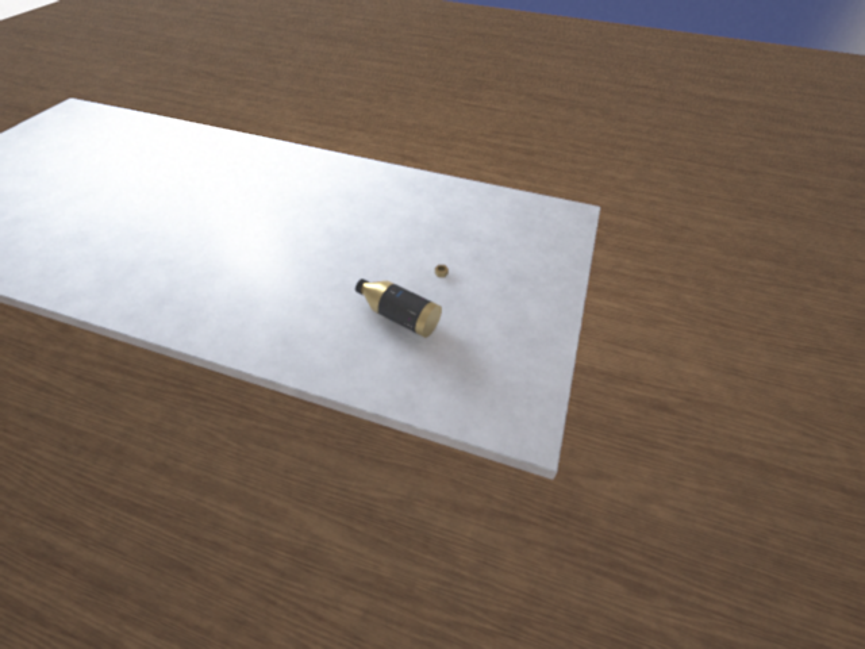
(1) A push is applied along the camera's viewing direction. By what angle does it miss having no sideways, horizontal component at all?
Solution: 41 degrees
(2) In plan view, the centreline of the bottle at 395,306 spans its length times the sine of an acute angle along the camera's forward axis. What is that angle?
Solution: 32 degrees
